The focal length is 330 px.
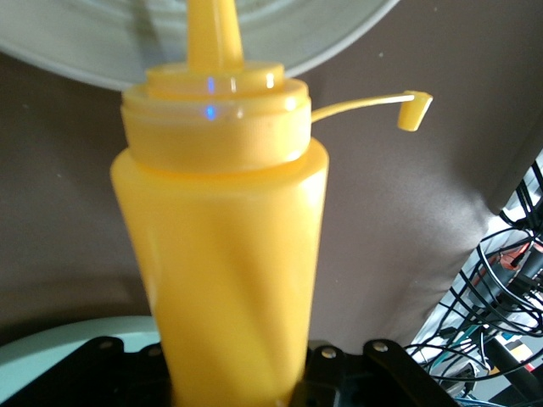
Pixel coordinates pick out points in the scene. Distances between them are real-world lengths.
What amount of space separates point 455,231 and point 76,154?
1.173ft

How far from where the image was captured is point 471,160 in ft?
0.91

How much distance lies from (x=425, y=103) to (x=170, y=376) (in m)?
0.20

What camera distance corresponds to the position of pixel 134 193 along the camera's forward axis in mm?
63

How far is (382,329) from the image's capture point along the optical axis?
452 millimetres

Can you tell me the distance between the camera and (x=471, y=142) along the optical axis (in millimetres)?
261

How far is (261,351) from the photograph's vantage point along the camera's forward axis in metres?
0.08

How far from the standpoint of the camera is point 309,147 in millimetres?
190

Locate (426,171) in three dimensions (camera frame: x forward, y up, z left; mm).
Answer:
(258, 26, -120)

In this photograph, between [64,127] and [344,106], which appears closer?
[64,127]

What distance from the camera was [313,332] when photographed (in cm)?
36.3

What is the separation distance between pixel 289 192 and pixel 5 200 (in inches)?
5.40

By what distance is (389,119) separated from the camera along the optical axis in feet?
0.67

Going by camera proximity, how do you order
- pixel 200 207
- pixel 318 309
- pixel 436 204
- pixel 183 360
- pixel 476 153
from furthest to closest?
pixel 318 309
pixel 436 204
pixel 476 153
pixel 183 360
pixel 200 207

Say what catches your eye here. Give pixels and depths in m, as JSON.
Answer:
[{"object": "yellow plastic squeeze bottle", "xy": [225, 255], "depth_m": 0.064}]

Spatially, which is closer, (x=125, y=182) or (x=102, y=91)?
(x=125, y=182)

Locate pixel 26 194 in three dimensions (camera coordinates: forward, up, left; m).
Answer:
(0.141, 0.005, 0.107)

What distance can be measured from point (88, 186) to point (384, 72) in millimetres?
164
